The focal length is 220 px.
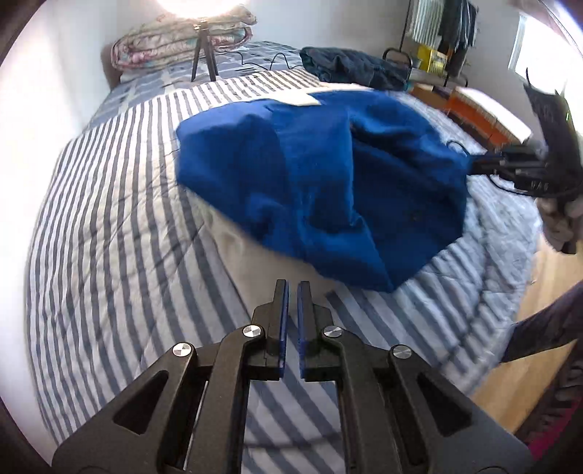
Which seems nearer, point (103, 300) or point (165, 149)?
point (103, 300)

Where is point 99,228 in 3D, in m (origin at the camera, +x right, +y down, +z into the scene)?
(-0.222, -0.004, 0.189)

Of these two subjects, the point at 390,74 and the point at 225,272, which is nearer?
the point at 225,272

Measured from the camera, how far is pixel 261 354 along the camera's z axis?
68 millimetres

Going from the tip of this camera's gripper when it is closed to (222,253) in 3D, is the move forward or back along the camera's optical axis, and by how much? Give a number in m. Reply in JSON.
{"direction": "forward", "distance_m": 0.055}

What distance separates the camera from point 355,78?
46.8cm

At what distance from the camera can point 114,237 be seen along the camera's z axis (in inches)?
7.29

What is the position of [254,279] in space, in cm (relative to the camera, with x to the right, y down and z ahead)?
(-3.0, 3.6, 17.1)

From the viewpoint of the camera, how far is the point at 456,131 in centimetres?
41.9

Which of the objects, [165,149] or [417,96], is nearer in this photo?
[165,149]

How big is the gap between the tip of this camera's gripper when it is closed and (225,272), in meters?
0.073

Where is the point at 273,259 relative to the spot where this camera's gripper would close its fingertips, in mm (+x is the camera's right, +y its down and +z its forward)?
(-14, -14, 44)

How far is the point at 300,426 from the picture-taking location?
115 mm

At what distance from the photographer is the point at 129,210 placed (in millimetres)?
207

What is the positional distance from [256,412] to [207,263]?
4.96 inches

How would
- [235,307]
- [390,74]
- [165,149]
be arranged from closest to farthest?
[235,307]
[165,149]
[390,74]

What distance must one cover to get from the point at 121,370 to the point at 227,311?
0.363 ft

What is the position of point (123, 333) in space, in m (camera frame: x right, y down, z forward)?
(-0.140, 0.083, 0.134)

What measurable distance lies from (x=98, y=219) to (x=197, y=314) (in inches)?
7.16

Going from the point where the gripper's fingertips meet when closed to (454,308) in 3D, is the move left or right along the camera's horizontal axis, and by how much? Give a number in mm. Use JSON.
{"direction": "right", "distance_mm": 161}

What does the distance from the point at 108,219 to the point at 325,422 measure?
0.293 m

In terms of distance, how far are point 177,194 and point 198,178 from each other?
89 mm

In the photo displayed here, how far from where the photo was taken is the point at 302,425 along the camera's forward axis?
0.379ft

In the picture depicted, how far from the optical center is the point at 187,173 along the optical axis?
0.505 feet

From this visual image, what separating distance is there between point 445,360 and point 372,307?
91 millimetres

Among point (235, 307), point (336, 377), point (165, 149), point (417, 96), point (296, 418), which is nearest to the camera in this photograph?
point (336, 377)

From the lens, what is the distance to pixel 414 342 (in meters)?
0.153
